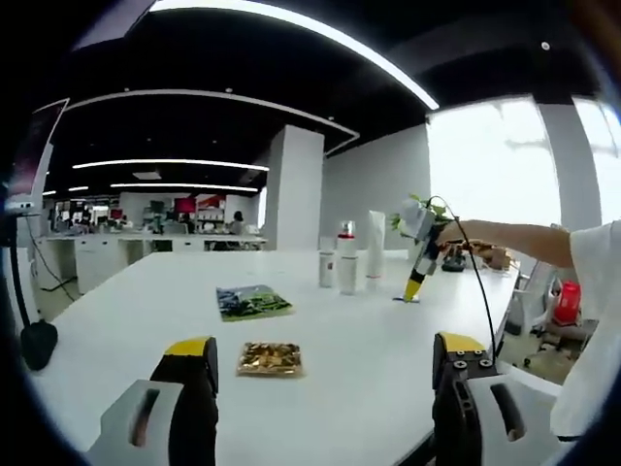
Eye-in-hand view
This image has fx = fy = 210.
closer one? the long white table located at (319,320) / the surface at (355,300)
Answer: The long white table located at (319,320), I think.
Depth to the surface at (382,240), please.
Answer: It's about 48.4 centimeters away.
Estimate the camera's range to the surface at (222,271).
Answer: Somewhere near 59.1 centimeters.
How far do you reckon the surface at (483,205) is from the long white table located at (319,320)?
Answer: Somewhere around 237.0 centimeters.
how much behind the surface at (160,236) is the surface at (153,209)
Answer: 151.8 centimeters more distance.
